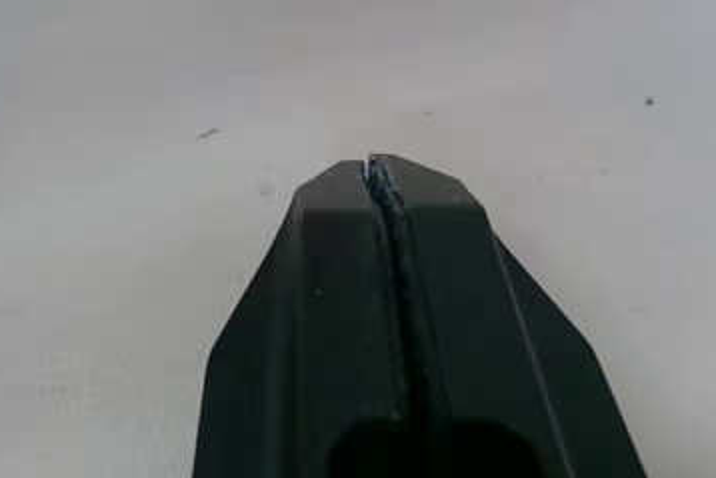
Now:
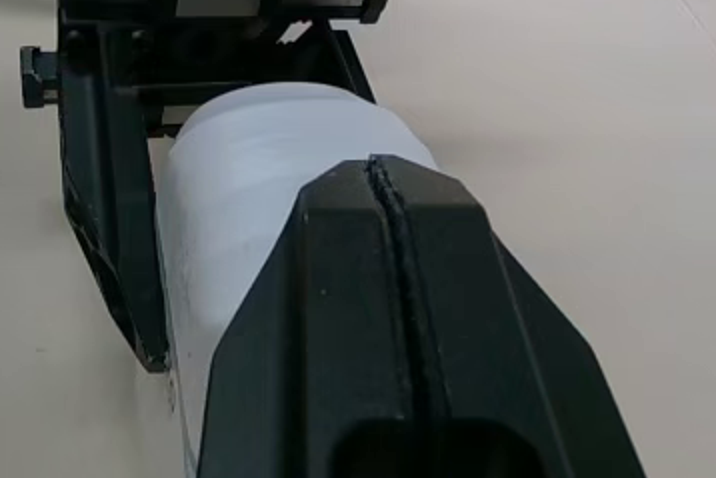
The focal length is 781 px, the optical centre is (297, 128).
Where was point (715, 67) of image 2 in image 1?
out of view
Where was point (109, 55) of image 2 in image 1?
out of view
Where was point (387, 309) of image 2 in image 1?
on the gripper
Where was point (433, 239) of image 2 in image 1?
on the gripper
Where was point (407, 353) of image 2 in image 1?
on the gripper
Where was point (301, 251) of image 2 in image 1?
on the gripper
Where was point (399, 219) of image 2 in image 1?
on the gripper
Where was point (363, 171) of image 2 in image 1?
on the gripper
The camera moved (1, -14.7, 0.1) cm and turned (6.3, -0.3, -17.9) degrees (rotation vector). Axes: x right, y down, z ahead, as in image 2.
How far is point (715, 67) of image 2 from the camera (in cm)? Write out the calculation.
Same point in image 1: out of view, so can't triangulate
Estimated depth ≈ 31.4 cm
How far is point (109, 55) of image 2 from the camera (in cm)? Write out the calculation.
Same point in image 1: out of view, so can't triangulate
Estimated depth ≈ 16.2 cm
